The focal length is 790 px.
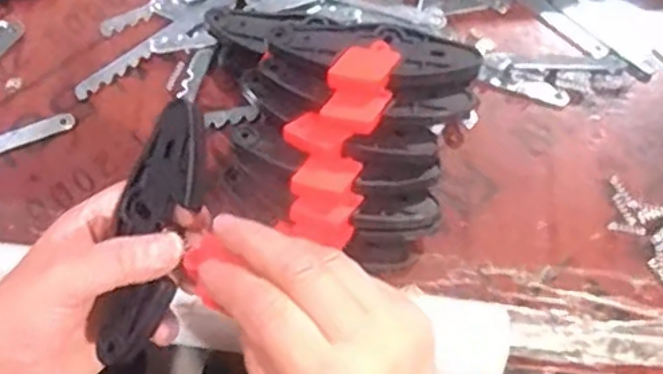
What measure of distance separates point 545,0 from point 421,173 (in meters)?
0.200

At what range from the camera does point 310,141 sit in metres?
0.473

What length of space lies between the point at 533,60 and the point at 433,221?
0.513 ft

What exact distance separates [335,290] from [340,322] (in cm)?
1.4

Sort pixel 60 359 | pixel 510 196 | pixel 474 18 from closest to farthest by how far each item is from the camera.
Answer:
pixel 60 359
pixel 510 196
pixel 474 18

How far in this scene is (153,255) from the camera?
346mm

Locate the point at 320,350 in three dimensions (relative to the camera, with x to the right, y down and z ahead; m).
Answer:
(-0.004, 0.062, 0.301)

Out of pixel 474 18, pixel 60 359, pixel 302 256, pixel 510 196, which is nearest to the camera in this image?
pixel 302 256

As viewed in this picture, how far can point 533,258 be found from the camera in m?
0.512

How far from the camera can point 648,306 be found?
506 millimetres

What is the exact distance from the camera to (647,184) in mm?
541

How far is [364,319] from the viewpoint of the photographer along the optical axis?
12.29 inches

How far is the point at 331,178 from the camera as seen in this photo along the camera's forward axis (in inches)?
18.62

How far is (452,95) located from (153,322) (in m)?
0.225

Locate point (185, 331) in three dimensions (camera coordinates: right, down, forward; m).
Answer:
(-0.089, 0.088, 0.473)

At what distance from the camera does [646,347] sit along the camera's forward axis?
19.54 inches

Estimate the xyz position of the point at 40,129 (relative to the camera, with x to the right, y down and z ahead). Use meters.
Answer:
(-0.197, -0.039, 0.515)

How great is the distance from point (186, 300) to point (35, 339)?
0.130 meters

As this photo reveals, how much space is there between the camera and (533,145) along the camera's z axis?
0.547 m

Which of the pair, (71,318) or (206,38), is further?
(206,38)

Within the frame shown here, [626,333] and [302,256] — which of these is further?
[626,333]

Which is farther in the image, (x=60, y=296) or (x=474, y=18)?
(x=474, y=18)

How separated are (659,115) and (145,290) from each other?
38.1cm
